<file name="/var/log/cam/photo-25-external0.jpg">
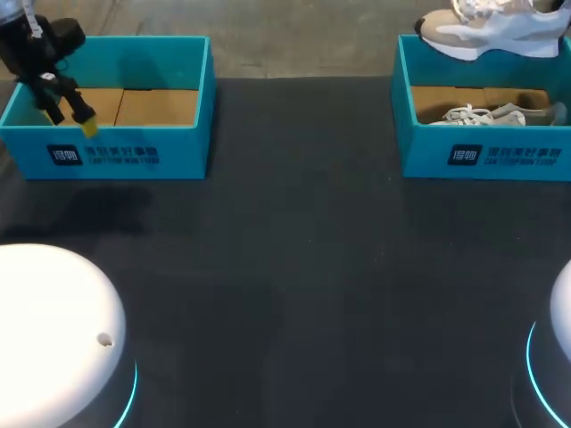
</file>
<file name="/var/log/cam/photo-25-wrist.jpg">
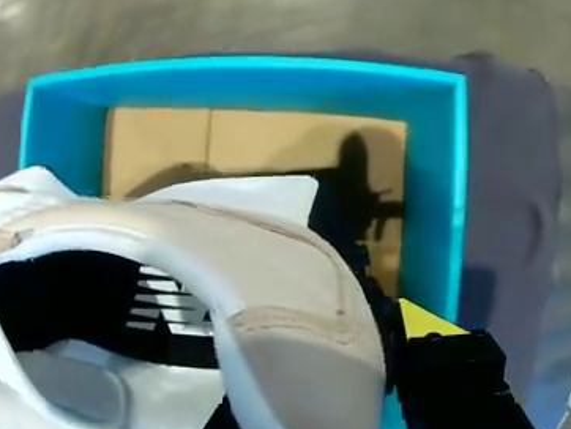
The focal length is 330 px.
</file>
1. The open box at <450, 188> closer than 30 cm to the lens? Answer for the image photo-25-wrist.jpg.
Yes.
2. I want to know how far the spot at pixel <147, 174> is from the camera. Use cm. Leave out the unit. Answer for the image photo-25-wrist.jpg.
35.6
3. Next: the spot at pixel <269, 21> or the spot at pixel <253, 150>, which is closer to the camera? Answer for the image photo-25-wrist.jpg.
spot at pixel <253, 150>
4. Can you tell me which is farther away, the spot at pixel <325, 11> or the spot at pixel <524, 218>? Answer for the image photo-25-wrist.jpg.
spot at pixel <325, 11>
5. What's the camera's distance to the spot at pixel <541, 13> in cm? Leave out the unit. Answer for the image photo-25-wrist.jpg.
96.3
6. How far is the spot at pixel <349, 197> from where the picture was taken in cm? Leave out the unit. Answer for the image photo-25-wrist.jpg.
33.8
